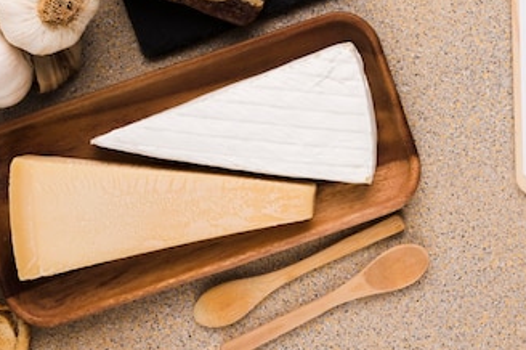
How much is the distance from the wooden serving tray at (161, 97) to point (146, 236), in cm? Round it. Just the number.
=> 8
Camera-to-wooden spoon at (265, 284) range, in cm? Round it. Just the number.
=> 70
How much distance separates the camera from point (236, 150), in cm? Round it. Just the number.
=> 67
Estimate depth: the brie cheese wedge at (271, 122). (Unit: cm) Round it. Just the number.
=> 67
